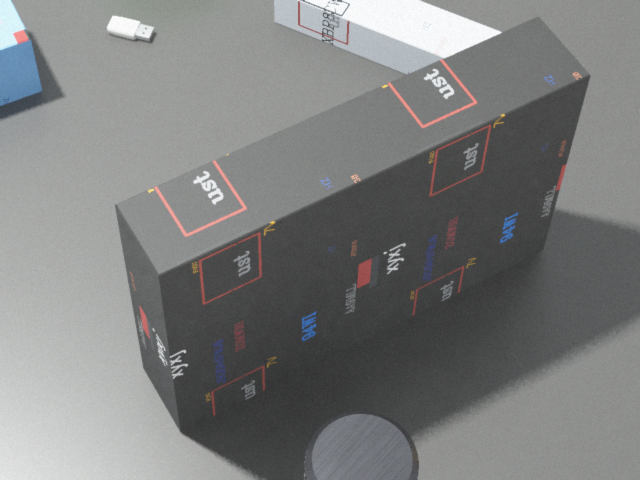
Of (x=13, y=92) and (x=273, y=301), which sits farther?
(x=13, y=92)

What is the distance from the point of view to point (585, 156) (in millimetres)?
1106

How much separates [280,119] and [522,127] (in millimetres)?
274

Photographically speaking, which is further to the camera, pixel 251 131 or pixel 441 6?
pixel 441 6

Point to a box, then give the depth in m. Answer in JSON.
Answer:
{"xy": [349, 220], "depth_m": 0.872}

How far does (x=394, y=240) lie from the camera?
922 mm

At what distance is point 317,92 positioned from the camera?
3.728 feet

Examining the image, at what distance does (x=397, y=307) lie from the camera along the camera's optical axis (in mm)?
1001

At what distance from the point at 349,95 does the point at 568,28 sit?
0.636 feet

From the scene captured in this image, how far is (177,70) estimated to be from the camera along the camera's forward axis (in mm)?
1146

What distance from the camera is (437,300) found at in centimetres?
102.7

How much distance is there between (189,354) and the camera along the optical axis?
2.933 ft

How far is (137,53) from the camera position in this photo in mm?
1155

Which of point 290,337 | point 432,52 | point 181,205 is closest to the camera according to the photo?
point 181,205

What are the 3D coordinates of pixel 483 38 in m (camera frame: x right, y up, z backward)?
(0.127, 0.156, -1.121)

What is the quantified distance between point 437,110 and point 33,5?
448 mm

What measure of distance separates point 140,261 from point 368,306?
19.8 centimetres

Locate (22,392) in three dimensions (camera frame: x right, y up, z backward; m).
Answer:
(-0.203, -0.104, -0.986)
